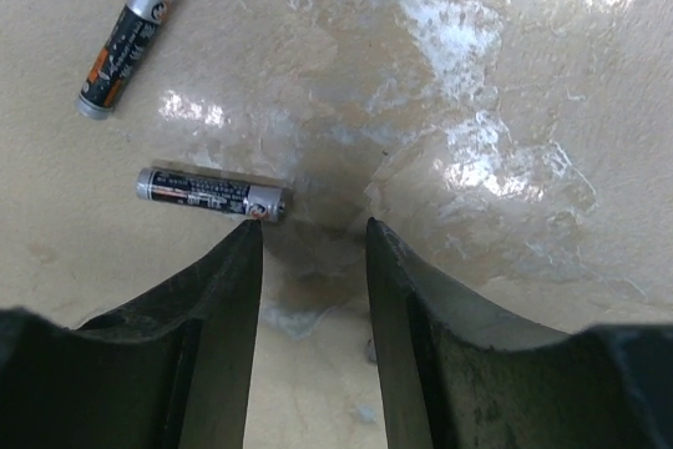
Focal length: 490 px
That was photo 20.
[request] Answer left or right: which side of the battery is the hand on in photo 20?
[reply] right
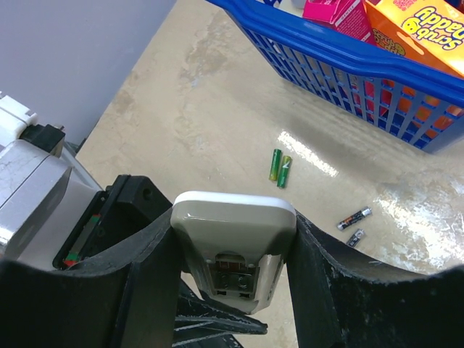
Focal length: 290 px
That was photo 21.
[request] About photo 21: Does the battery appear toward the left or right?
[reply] right
